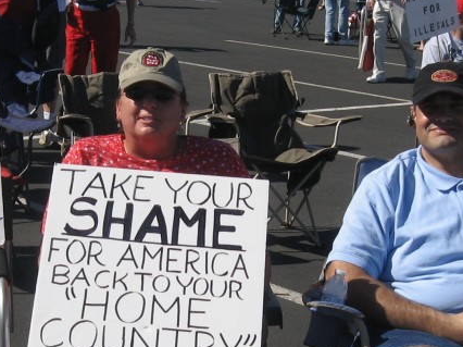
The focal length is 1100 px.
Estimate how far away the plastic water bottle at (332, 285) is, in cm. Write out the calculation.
Edges: (336, 270), (336, 303)
True size ~ 10.3 cm
Size in the image = 303 - 270 = 33 px
Distance = focal length * true size / size in the image = 1100 * 10.3 / 33 = 343.3 cm
